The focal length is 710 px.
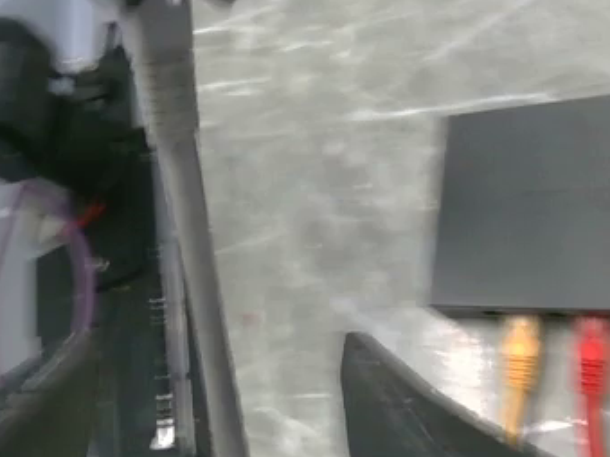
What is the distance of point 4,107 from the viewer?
1.342ft

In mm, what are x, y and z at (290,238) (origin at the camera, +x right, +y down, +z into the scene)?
(-9, 6, 428)

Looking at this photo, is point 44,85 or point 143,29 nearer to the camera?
point 143,29

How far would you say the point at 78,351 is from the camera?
127 mm

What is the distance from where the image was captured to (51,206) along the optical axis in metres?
0.548

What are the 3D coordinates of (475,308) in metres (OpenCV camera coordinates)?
(0.078, 0.037, 0.333)

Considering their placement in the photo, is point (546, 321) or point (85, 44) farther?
point (85, 44)

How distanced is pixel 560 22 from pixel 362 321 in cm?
18.6

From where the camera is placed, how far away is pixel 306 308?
40.5 centimetres

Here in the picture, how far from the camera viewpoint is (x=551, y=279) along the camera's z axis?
316 mm

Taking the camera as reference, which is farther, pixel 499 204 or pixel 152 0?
pixel 499 204

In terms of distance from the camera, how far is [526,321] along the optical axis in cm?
32.2

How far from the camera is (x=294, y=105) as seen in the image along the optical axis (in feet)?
1.509

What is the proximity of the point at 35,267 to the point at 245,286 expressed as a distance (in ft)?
0.675

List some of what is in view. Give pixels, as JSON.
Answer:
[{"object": "grey cable", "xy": [193, 229]}]

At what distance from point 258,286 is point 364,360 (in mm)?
305

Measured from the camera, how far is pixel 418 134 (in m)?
0.405

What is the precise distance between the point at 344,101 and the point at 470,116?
0.325 feet
